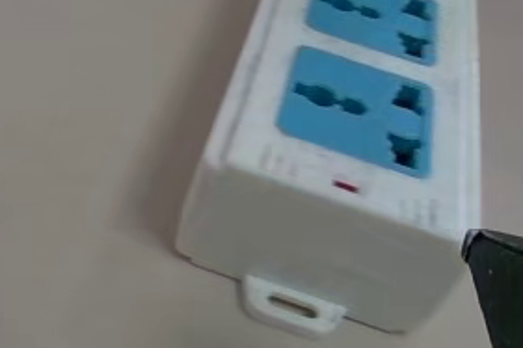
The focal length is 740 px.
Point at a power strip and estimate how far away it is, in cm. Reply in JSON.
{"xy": [332, 198], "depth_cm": 14.5}
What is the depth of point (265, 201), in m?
0.150
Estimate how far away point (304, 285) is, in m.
0.164
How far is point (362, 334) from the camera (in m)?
0.173
